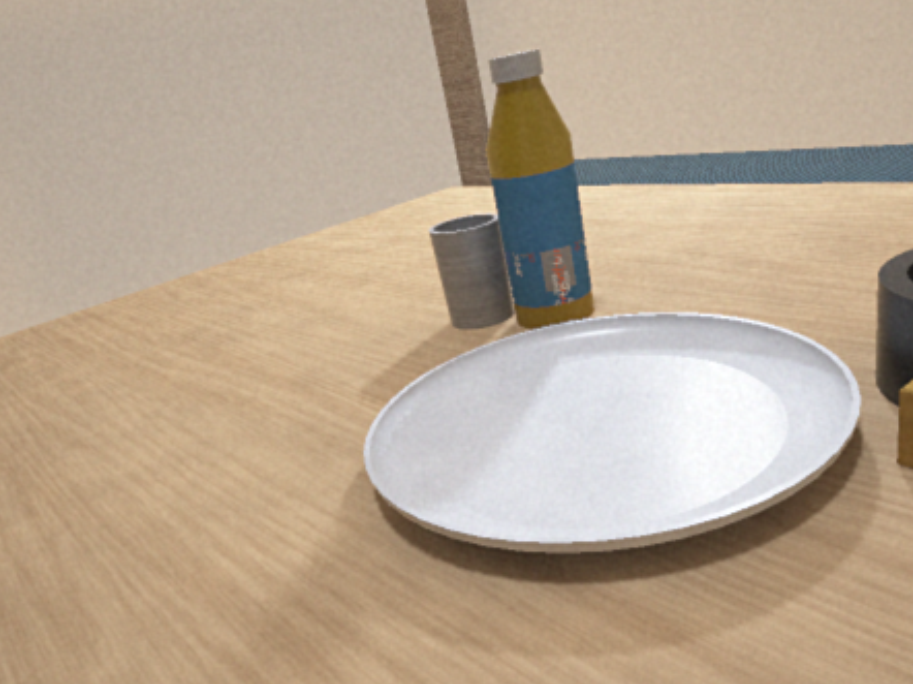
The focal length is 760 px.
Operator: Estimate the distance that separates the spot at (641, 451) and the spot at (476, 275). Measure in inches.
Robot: 8.3 inches.
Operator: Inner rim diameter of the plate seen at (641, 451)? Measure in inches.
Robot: 8.0 inches.
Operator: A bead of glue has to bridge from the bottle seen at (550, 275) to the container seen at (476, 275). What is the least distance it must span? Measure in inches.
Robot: 0.2 inches.
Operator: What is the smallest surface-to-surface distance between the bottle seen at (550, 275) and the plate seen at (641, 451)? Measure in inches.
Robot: 1.6 inches.
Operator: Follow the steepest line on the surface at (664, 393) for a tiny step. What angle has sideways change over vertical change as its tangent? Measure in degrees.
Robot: 90 degrees.
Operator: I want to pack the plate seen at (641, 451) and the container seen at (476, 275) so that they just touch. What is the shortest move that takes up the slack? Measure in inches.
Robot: 2.9 inches.
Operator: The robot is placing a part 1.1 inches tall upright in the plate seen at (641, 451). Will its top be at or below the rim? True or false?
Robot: False.
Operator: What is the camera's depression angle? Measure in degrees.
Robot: 19 degrees.
